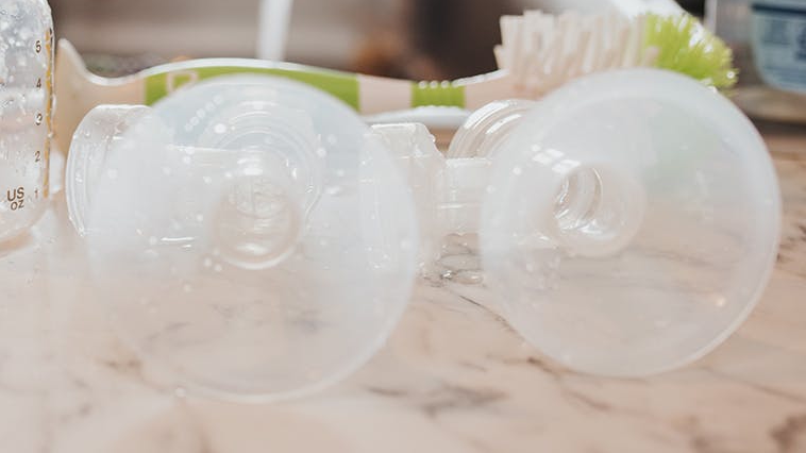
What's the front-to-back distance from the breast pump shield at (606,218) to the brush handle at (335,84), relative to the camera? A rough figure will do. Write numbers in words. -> Twelve centimetres
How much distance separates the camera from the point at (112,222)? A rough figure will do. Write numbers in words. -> Forty-nine centimetres
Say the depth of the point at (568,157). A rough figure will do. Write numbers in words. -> Forty-nine centimetres
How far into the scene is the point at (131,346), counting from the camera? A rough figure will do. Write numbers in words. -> Forty-nine centimetres
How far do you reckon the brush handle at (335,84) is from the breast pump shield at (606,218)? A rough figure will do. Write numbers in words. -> Fifteen centimetres
